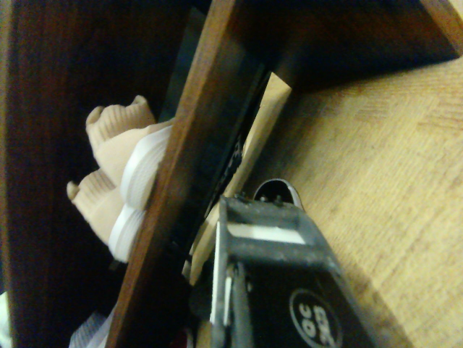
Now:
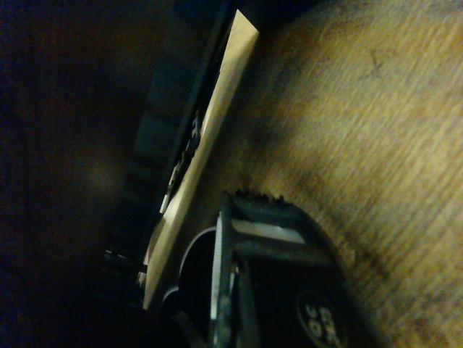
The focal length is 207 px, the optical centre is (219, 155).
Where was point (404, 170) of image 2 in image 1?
[333, 177]
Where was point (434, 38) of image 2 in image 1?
[351, 129]
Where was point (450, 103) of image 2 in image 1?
[348, 155]
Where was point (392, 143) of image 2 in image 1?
[332, 167]
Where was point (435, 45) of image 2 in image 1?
[351, 132]
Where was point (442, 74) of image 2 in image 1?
[349, 144]
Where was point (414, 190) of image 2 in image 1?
[334, 184]
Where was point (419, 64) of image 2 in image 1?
[345, 138]
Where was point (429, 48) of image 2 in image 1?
[349, 133]
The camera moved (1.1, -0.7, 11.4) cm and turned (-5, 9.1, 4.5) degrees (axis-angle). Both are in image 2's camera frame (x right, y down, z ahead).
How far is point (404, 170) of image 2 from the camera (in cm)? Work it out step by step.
Same point in image 1: (333, 177)
Lens distortion: small
Without the rotation = (333, 177) rotated by (5, -9.1, -4.5) degrees = (294, 151)
Parallax in x = 294 - 404 = -110 px
Pixels from centre = 294 - 219 = 75 px
Depth = (focal length * move right - pixels from centre * move ahead) / parallax = (207 * 1.1 - 75 * 11.4) / (-110) = (227.7 - 855) / (-110) = -627.3 / (-110) = 5.7 cm
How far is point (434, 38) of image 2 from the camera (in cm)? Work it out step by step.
Same point in image 1: (351, 129)
Lens distortion: small
Without the rotation = (351, 129) rotated by (5, -9.1, -4.5) degrees = (307, 105)
Parallax in x = 307 - 434 = -127 px
Pixels from centre = 307 - 219 = 88 px
Depth = (focal length * move right - pixels from centre * move ahead) / parallax = (207 * 1.1 - 88 * 11.4) / (-127) = (227.7 - 1003.2) / (-127) = -775.5 / (-127) = 6.1 cm
